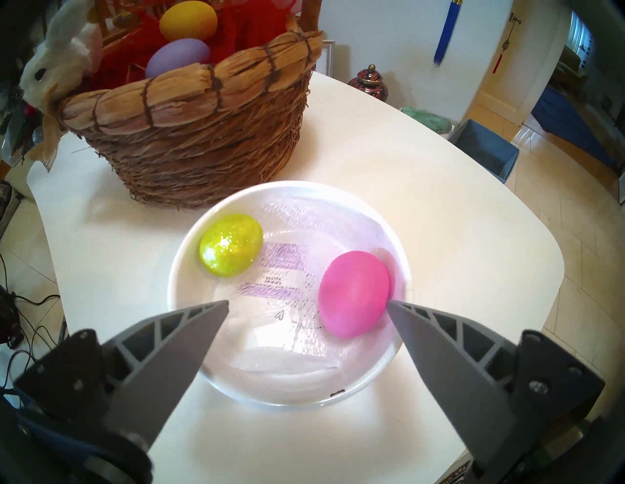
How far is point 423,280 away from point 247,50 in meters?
0.207

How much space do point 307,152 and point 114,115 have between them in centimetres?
19.1

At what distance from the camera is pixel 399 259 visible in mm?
140

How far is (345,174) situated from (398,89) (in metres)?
1.313

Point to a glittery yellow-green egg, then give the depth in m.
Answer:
(232,245), 0.141 m

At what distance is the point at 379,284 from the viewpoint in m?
0.132

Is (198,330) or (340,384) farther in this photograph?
(340,384)

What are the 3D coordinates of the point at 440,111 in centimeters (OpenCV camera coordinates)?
(71.7, -69.2, 117.7)

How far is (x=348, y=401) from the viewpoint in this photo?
0.144 meters

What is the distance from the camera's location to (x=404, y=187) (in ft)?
0.799

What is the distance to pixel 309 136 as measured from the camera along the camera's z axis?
285 mm

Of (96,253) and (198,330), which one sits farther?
(96,253)

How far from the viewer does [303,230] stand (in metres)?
0.185

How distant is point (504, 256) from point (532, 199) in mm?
1808

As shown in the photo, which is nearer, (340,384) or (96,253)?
(340,384)

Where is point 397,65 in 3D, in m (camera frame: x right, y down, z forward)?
(0.471, -0.918, 1.129)

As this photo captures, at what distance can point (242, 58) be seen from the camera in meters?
0.125

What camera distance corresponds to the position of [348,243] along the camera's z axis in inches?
6.92

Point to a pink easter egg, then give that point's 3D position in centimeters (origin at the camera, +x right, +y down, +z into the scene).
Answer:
(354,293), at (2.5, 2.9, 12.9)
